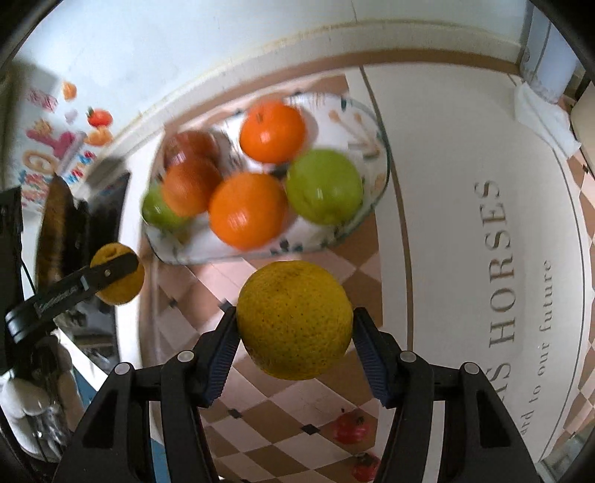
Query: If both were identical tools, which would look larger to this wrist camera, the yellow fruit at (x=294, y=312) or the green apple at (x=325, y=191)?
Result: the yellow fruit
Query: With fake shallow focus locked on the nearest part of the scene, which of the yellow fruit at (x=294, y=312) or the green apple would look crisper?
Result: the yellow fruit
